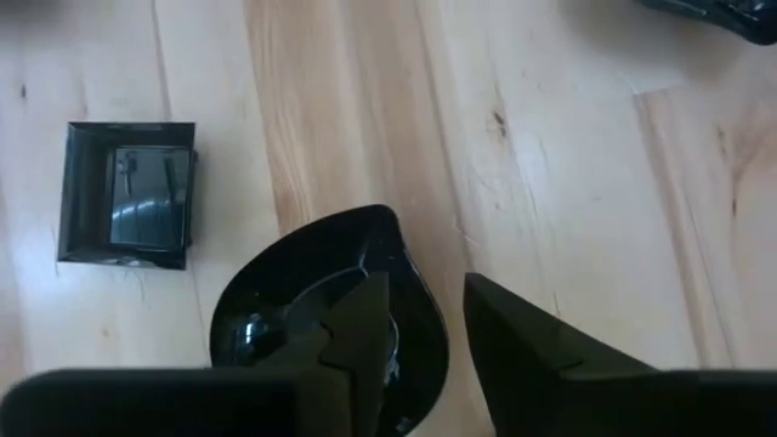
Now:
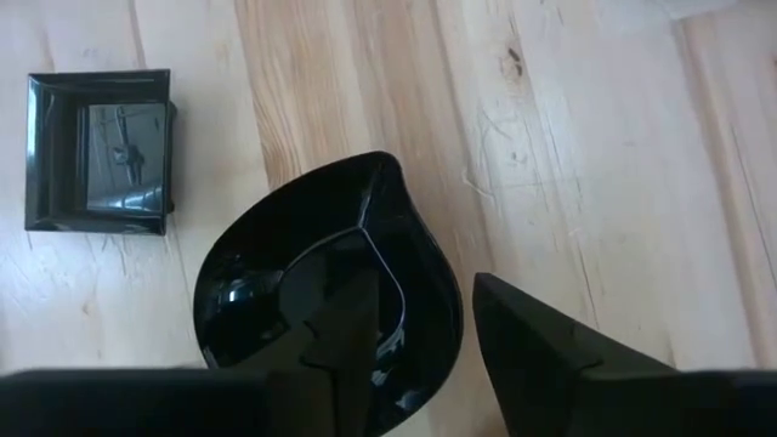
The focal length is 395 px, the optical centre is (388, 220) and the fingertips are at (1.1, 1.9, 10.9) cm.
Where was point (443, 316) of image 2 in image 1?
[431, 351]
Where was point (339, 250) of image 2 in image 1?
[341, 290]
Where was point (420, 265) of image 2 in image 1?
[412, 304]
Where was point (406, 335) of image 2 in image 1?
[399, 368]
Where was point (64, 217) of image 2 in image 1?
[91, 251]
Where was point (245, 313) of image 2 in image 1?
[259, 343]
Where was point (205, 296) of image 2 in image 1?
[225, 329]
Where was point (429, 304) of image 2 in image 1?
[418, 341]
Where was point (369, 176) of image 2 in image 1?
[370, 226]
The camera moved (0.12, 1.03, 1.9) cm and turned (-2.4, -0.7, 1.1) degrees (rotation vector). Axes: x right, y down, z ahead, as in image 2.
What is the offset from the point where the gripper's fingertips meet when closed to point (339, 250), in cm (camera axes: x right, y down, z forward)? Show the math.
Same point in image 1: (341, 290)
Lens distortion: small
Corrected for the turn = (341, 290) rotated by (2.4, 0.7, -1.1) degrees = (347, 274)
Parallax in y = 274 − 250 = 24 px
Pixels from centre = 274 − 220 = 54 px
Depth = (focal length × move down − pixels from centre × move ahead) ÷ parallax = (395 × 1.03 − 54 × 1.9) ÷ 24 = (406.85 − 102.6) ÷ 24 = 304.25 ÷ 24 = 12.7 cm
Right of the camera = (x − centre x) × depth ÷ focal length = (339 − 388) × 12.7 ÷ 395 = -1.6 cm
Down from the camera = (y − centre y) × depth ÷ focal length = (250 − 220) × 12.7 ÷ 395 = 1.0 cm
From the fingertips = (right, down, depth) − fingertips = (-1.6, 1.0, 12.7) − (1.1, 1.9, 10.9) = (-2.7, -0.9, 1.8) cm
Between the fingers? no
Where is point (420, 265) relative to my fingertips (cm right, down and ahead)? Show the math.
Same point in image 1: (412, 304)
Lens distortion: small
Corrected for the turn = (412, 304) rotated by (2.4, 0.7, -1.1) degrees = (418, 286)
Parallax in y = 286 − 265 = 21 px
Pixels from centre = 286 − 220 = 66 px
Depth = (focal length × move down − pixels from centre × move ahead) ÷ parallax = (395 × 1.03 − 66 × 1.9) ÷ 21 = (406.85 − 125.4) ÷ 21 = 281.45 ÷ 21 = 13.4 cm
Right of the camera = (x − centre x) × depth ÷ focal length = (420 − 388) × 13.4 ÷ 395 = 1.1 cm
Down from the camera = (y − centre y) × depth ÷ focal length = (265 − 220) × 13.4 ÷ 395 = 1.5 cm
From the fingertips = (right, down, depth) − fingertips = (1.1, 1.5, 13.4) − (1.1, 1.9, 10.9) = (0.0, -0.4, 2.5) cm
Between the fingers? no
